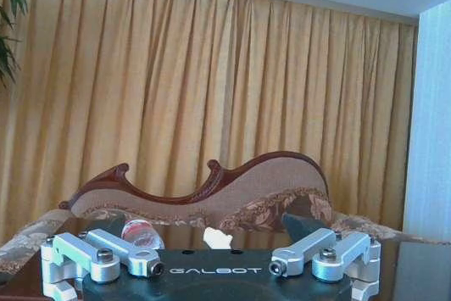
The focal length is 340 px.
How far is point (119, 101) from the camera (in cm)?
258.4
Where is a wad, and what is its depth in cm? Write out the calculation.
Position in the image: (218, 237)
Edges: (203, 238), (232, 238)
Size in the image = 232 - 203 = 29 px
True size ≈ 6.6 cm
Distance = focal length * true size / size in the image = 340 * 6.6 / 29 = 77.4 cm
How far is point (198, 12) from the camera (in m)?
2.680
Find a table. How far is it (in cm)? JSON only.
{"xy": [424, 275], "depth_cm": 68.2}
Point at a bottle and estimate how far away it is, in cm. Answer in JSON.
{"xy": [141, 232], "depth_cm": 56.6}
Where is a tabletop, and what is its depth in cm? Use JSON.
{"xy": [188, 238], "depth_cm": 75.7}
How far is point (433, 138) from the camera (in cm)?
233.5
